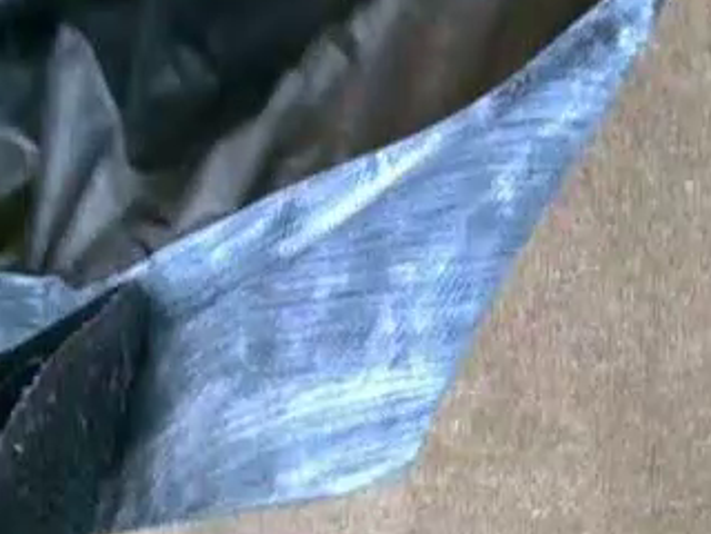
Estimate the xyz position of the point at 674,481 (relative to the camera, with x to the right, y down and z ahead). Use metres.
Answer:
(0.165, 0.083, 0.363)

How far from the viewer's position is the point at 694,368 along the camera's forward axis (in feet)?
1.234

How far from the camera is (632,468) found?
370 millimetres

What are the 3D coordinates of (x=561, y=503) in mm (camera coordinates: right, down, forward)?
(109, 94, 375)

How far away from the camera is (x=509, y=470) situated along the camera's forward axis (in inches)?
15.25

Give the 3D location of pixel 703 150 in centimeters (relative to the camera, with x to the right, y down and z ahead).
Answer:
(20.1, -5.0, 40.9)

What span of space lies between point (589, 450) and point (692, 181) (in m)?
0.132

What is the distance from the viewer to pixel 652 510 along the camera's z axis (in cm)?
36.2

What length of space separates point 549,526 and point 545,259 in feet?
0.376

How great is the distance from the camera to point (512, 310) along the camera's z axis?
1.356ft

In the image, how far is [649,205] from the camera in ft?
1.339

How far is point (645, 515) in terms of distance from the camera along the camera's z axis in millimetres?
362

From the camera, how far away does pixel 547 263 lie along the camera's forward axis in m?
0.416

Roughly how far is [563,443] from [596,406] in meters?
0.024

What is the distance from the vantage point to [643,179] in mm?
413
